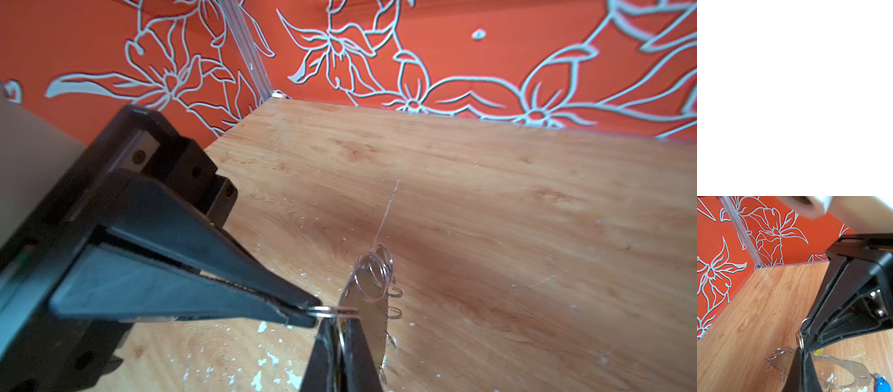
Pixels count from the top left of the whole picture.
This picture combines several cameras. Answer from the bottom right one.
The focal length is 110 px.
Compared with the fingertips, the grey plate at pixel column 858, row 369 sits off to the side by 12.4 centimetres right.
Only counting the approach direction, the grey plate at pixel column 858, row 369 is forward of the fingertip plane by 7.7 centimetres.
